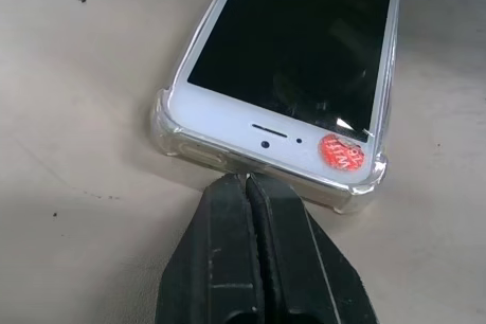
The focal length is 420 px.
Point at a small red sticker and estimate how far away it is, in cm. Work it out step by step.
Location: (343, 153)
Edges: (319, 144), (361, 166)
Size in the image = √((361 − 319)² + (166 − 144)²) = 47 px
Physical size ≈ 1.2 cm
Depth = focal length × physical size ÷ size in the image = 420 × 1.2 ÷ 47 = 10.7 cm
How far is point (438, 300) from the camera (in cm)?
9.9
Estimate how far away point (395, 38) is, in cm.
13.4
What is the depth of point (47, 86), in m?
0.116
